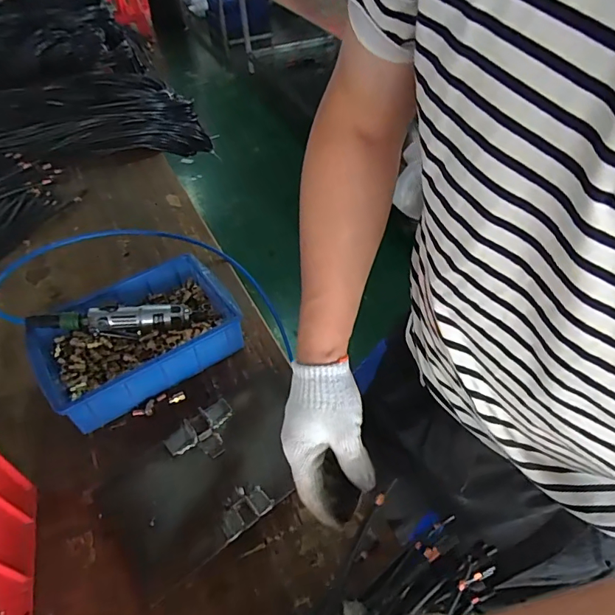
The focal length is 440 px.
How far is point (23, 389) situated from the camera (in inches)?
27.98

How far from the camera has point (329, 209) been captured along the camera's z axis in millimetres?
420

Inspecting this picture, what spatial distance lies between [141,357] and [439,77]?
24.20 inches

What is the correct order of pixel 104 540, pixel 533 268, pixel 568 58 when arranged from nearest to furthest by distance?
1. pixel 568 58
2. pixel 533 268
3. pixel 104 540

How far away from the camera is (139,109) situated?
1.260 metres

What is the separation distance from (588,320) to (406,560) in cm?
39.5

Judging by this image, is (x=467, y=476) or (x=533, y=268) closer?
(x=533, y=268)

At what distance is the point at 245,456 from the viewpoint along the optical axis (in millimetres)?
603

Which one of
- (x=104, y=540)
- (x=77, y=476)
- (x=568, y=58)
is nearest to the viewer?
(x=568, y=58)

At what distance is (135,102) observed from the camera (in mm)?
1256

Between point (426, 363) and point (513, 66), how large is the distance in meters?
0.294

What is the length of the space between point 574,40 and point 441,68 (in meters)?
0.072

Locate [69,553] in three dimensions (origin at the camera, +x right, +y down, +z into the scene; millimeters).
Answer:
(-291, 301, 542)

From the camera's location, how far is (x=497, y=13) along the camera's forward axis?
0.201 meters

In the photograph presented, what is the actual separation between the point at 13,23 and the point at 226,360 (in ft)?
5.854

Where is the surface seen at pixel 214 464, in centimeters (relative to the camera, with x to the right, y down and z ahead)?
(-12.4, 21.1, 59.7)

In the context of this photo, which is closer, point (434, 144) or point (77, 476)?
point (434, 144)

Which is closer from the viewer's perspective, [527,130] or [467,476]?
[527,130]

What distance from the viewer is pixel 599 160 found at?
0.630ft

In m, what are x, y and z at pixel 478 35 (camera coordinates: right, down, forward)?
(0.082, -0.130, 0.212)

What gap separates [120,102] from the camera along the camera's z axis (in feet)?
4.089

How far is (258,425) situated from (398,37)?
0.504 meters

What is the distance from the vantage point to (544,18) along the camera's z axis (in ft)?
0.612
